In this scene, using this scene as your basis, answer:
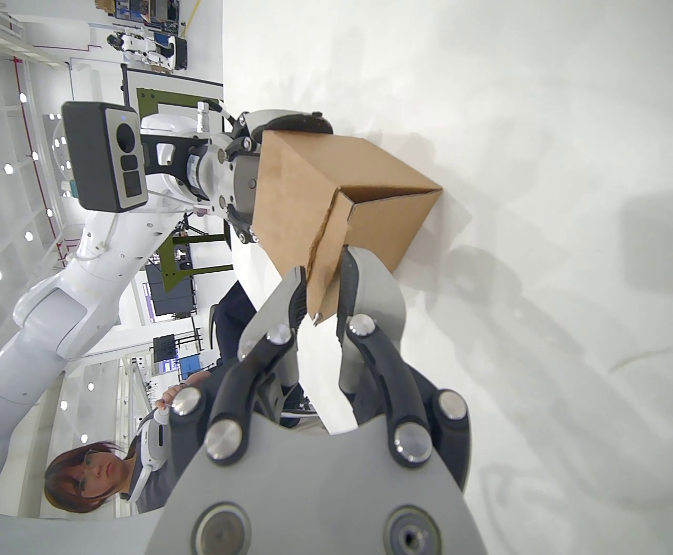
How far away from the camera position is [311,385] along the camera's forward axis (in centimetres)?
36.6

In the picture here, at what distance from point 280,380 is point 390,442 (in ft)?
0.134

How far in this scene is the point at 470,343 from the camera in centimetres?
15.0

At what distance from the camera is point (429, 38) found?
139mm

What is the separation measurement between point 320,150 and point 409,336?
148 millimetres

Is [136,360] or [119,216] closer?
[119,216]

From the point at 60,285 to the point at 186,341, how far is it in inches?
216.47

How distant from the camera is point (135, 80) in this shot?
3.639 feet

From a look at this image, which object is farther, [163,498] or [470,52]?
[163,498]

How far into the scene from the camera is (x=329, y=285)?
5.33 inches

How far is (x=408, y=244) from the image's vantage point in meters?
0.174

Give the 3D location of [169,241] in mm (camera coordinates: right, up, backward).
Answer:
(-574, 75, -874)

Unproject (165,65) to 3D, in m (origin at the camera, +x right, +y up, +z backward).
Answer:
(-2.384, 2.859, -3.396)

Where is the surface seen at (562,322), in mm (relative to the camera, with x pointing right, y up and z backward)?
(109, -28, -108)

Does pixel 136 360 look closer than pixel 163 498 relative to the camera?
No

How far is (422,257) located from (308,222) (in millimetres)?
87

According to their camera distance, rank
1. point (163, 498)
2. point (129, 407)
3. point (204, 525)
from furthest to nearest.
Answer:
point (129, 407), point (163, 498), point (204, 525)

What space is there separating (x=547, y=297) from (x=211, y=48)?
3.677 metres

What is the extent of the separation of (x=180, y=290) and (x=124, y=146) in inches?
193.41

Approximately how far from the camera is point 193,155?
22.6 cm

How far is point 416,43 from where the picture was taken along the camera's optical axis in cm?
14.7

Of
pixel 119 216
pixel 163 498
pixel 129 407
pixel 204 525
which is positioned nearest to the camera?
pixel 204 525

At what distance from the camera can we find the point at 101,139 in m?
0.135
